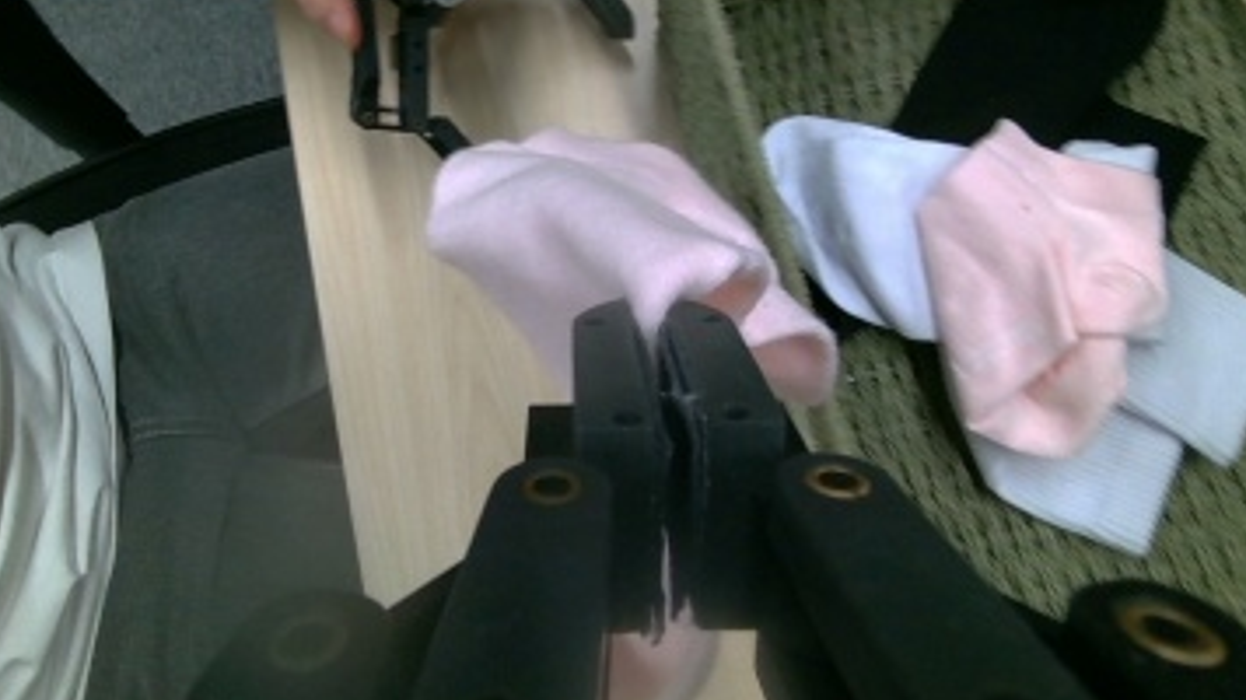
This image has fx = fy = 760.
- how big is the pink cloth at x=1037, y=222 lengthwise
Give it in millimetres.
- 118mm
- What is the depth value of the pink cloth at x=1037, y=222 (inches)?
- 11.5in
